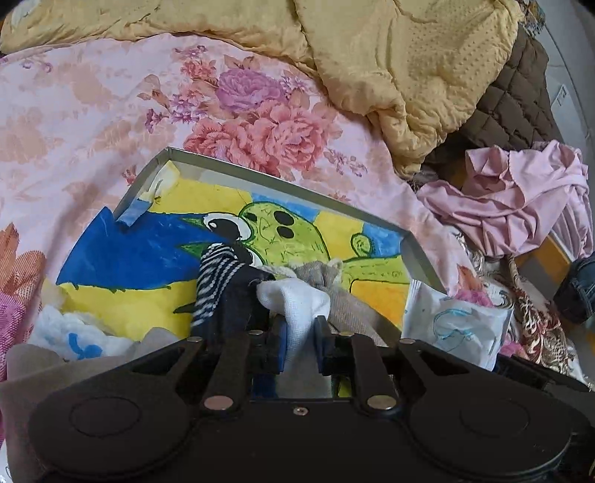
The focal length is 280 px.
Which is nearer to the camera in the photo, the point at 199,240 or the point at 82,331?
the point at 82,331

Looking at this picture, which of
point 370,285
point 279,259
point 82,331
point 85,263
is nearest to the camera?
point 82,331

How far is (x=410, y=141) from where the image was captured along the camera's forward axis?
53.0 cm

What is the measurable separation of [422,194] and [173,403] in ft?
1.85

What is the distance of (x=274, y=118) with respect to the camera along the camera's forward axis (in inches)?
16.83

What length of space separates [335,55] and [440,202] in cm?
37.0

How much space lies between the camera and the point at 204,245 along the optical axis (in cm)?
24.5

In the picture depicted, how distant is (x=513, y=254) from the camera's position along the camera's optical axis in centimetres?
42.5

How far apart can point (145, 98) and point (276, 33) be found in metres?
0.33

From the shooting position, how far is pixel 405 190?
19.83 inches

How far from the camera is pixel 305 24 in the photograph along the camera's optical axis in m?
0.47

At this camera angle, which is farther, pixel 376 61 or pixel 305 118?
pixel 376 61

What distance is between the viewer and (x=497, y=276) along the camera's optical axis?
1.333ft

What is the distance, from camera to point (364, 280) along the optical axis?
1.034 ft

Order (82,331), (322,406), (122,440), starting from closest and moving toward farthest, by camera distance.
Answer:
(122,440) < (322,406) < (82,331)

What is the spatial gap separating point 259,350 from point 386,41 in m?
0.84

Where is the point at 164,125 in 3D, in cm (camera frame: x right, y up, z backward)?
(-17.7, 17.0, -30.2)

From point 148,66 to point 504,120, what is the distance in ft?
2.56

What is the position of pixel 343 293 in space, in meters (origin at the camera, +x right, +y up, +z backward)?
(0.032, -0.028, -0.210)

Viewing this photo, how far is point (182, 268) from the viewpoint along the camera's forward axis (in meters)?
0.21

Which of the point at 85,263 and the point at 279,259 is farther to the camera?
the point at 279,259

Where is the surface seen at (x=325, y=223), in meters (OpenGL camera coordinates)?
(0.031, 0.042, -0.352)

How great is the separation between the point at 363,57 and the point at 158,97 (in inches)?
20.12
